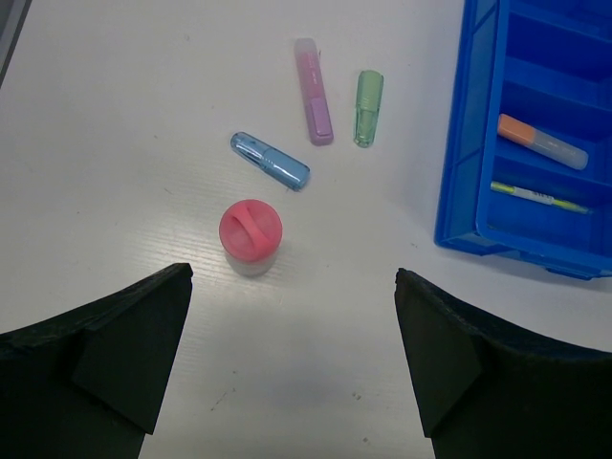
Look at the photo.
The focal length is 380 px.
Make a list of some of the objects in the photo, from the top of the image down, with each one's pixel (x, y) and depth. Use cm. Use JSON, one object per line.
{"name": "blue plastic tray", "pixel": [546, 64], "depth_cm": 44.5}
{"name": "green highlighter", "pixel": [370, 84], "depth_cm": 40.2}
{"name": "pink highlighter", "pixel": [313, 92], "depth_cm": 39.1}
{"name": "orange highlighter", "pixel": [511, 128], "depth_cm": 40.8}
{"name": "blue highlighter", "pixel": [291, 172], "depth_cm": 36.9}
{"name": "yellow pen", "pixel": [516, 191], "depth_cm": 40.5}
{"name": "pink capped bottle", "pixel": [250, 230], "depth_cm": 23.8}

